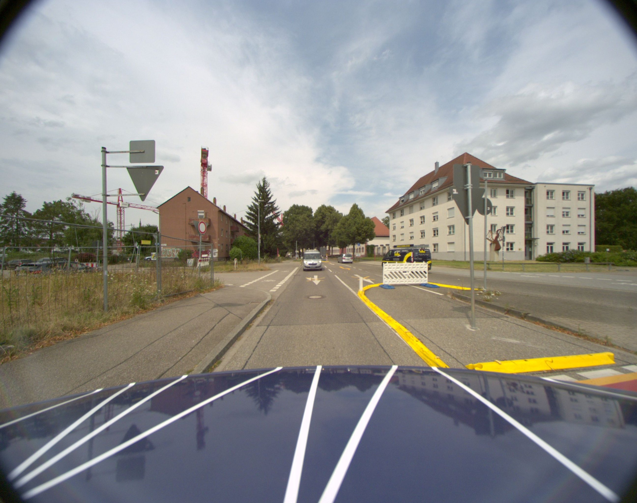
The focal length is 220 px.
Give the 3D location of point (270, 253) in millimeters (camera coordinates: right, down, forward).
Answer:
(-10391, -73, 46988)

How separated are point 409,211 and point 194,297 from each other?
1842 inches

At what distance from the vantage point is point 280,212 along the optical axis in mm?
51316

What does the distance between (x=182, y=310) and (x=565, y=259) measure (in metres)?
41.2

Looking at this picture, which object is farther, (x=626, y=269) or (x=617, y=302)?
(x=626, y=269)

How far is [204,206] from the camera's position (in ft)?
126

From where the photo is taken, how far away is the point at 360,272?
18.7 m

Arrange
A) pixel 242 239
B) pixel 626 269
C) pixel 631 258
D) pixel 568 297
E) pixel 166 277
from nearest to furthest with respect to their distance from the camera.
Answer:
pixel 166 277 → pixel 568 297 → pixel 626 269 → pixel 631 258 → pixel 242 239

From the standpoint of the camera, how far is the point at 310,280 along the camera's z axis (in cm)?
1415

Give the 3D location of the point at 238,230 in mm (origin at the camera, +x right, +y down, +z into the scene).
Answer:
(-18078, -5302, 49859)

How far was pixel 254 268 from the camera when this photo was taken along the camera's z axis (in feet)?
71.9

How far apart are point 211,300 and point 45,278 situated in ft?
14.2

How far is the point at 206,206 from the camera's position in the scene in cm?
3840

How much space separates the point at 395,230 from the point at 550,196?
25.8 meters

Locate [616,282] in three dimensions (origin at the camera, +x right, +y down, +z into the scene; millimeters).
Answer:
(15655, 1513, 11808)

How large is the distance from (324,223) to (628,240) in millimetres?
72144

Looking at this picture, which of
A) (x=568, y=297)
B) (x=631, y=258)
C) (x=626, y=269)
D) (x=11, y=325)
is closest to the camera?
(x=11, y=325)

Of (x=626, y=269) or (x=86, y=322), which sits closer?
(x=86, y=322)

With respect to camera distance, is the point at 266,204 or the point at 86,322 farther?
the point at 266,204

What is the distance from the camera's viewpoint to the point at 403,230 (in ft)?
162

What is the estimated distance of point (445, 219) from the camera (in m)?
36.4

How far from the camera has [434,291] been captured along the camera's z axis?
9.47 meters

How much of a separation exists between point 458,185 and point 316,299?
5689 mm
